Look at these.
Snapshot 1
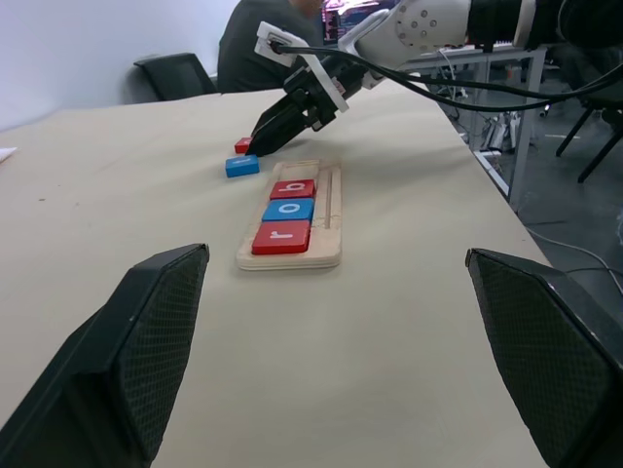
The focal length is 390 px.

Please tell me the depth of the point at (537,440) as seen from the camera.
0.072 m.
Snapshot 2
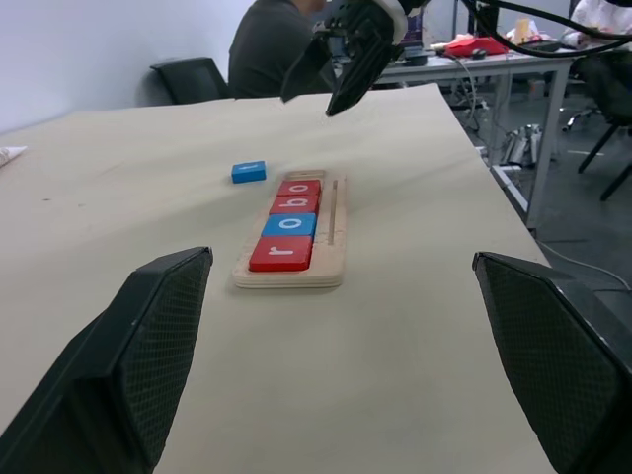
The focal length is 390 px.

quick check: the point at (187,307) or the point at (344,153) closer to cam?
The point at (187,307).
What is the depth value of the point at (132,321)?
0.063 m.
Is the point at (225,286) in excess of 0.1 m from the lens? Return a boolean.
True
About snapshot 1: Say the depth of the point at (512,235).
0.240 m.
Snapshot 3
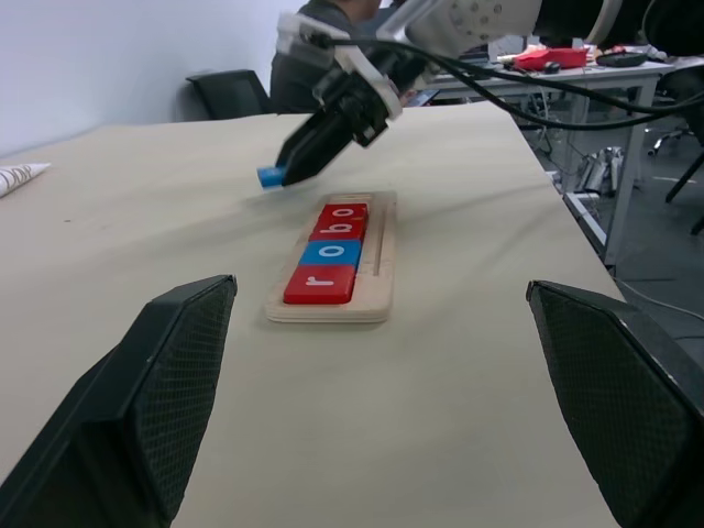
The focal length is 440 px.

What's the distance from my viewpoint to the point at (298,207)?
0.370 m.
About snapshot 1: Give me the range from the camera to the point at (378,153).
0.387 m.
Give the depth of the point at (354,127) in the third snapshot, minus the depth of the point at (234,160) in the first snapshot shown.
-0.050 m.
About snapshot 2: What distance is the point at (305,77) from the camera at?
0.386 m.
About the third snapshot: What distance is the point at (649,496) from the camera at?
0.062 m.
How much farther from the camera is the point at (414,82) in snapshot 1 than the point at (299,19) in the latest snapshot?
0.072 m.
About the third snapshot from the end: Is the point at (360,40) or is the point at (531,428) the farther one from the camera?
The point at (360,40).
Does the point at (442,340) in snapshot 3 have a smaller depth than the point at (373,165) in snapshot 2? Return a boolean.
True
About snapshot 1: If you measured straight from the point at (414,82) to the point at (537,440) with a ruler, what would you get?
0.340 m.
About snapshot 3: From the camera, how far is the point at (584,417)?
0.078 m.
